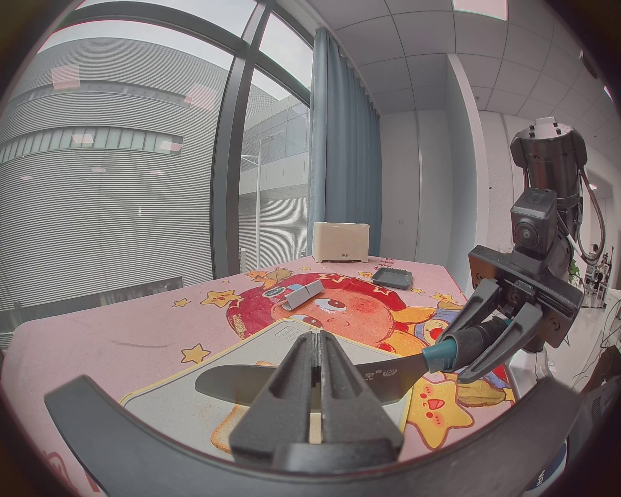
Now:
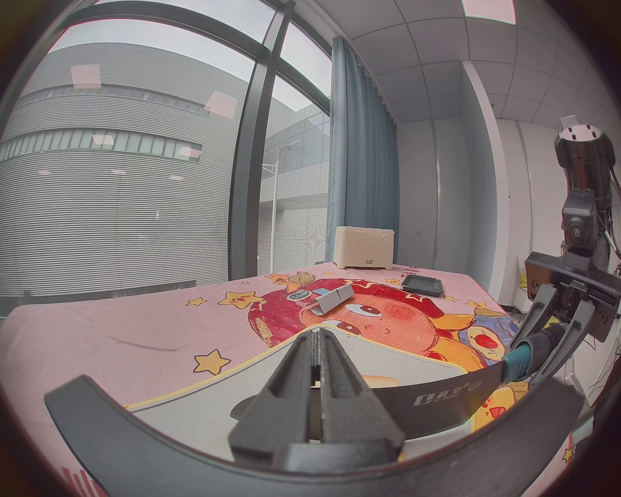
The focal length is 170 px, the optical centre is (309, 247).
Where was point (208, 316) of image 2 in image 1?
[192, 316]
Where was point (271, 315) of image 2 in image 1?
[246, 312]
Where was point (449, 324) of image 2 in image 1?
[408, 317]
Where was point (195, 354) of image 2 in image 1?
[182, 348]
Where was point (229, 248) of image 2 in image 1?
[211, 243]
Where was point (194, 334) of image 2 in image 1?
[180, 332]
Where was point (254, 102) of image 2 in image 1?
[232, 96]
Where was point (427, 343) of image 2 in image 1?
[381, 335]
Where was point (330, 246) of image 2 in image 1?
[311, 239]
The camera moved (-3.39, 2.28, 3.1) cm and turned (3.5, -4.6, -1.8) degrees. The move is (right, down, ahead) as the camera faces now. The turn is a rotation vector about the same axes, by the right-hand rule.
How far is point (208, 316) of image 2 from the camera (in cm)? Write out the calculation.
Match in image 1: (192, 316)
Lens distortion: too large to triangulate
Depth by eye ≈ 22.4 cm
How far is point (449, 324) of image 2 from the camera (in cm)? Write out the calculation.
Match in image 1: (408, 317)
Lens distortion: too large to triangulate
Depth by eye ≈ 21.4 cm
